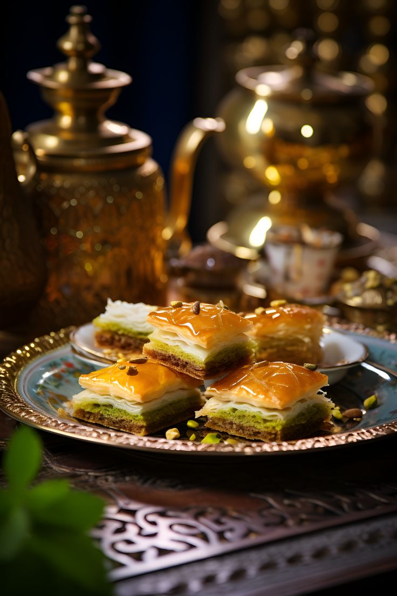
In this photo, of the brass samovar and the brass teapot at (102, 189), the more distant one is the brass samovar.
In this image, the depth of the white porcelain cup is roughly 903 mm.
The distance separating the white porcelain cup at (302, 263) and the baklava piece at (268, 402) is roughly 256 mm.
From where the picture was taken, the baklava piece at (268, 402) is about 662 mm away.
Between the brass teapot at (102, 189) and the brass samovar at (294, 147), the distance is 221 mm.
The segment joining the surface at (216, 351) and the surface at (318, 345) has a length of 86 mm.
